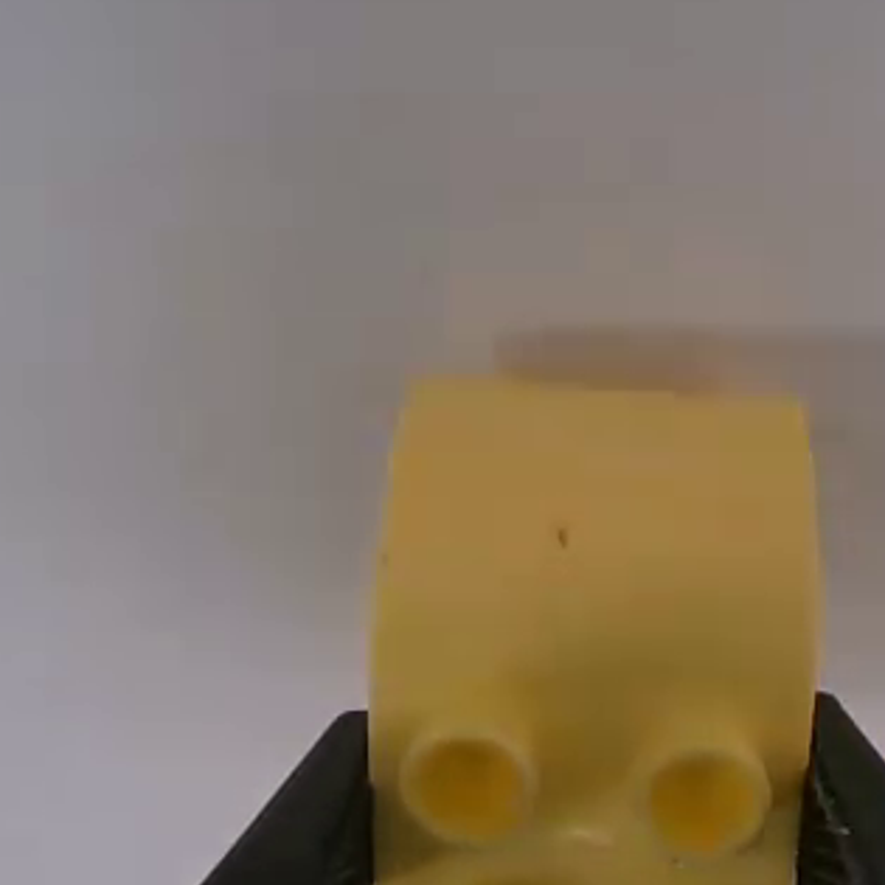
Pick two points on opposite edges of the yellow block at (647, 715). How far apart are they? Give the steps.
Real size ≈ 3.1 cm
Edges: (372, 698), (809, 725)
Size in the image = √((809 - 372)² + (725 - 698)²) = 438 px
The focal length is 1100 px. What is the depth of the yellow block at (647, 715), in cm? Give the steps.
Distance from the camera = focal length · real size / size in the image = 1100 · 3.1 / 438 = 7.8 cm
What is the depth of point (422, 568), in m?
0.080
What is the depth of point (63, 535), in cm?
11.1
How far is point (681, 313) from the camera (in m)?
0.098
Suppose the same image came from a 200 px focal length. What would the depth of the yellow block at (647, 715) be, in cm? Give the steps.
Distance from the camera = focal length · real size / size in the image = 200 · 3.1 / 438 = 1.4 cm
